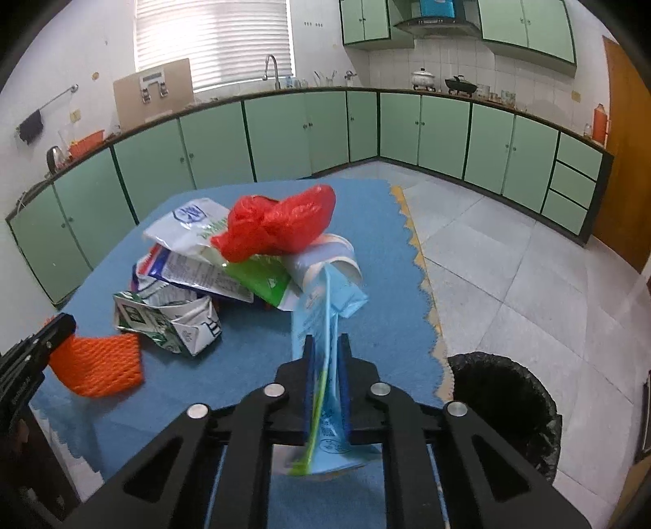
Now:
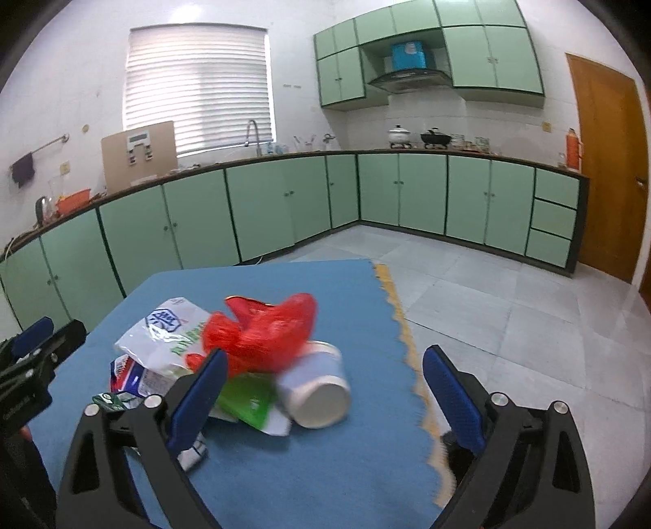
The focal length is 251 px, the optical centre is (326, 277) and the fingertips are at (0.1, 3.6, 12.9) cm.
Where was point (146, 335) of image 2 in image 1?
[173, 225]
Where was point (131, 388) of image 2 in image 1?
[155, 273]
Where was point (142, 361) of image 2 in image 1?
[168, 245]
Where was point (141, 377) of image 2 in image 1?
[165, 263]
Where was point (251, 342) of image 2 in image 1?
[275, 220]
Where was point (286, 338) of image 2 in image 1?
[306, 220]
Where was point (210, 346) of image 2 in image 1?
[237, 225]
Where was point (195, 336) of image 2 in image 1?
[219, 226]
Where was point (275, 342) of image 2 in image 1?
[296, 222]
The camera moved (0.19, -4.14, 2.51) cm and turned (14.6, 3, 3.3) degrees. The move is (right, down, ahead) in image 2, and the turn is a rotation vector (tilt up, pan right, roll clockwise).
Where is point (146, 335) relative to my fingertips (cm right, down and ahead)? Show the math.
Match in image 1: (173, 225)
Lens distortion: too large to triangulate
Estimated depth ~ 17.6 cm
Right of the camera ~ -16.0 cm
Down from the camera ~ 5.2 cm
Offset = (right, down, depth) - fingertips = (-16.0, 5.2, 17.6) - (0.1, 3.6, 12.9) = (-16.1, 1.6, 4.7) cm
Between the fingers? no
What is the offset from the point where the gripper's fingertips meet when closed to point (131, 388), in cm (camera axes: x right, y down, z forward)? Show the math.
Match in image 1: (155, 273)
Lens distortion: too large to triangulate
Estimated depth ~ 14.6 cm
Right of the camera ~ -16.3 cm
Down from the camera ~ 9.4 cm
Offset = (right, down, depth) - fingertips = (-16.3, 9.4, 14.6) - (0.1, 3.6, 12.9) = (-16.4, 5.8, 1.7) cm
Between the fingers? no
